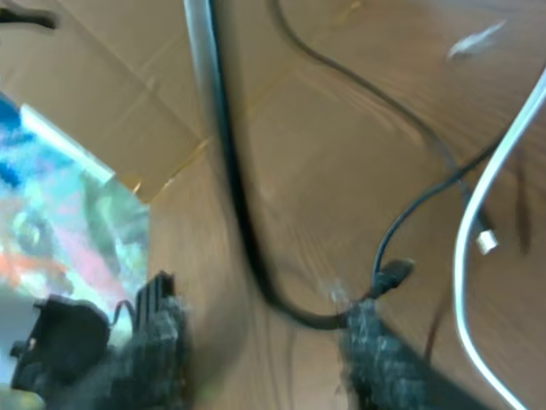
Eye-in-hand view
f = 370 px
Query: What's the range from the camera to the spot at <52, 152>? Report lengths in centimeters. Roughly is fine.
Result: 80
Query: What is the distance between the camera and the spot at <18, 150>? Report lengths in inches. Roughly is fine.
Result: 31
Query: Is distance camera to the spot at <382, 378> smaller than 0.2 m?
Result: yes
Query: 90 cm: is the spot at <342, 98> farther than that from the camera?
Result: no
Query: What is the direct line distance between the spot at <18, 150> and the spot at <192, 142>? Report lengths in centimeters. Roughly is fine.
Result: 38
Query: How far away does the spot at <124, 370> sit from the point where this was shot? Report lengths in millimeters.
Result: 63
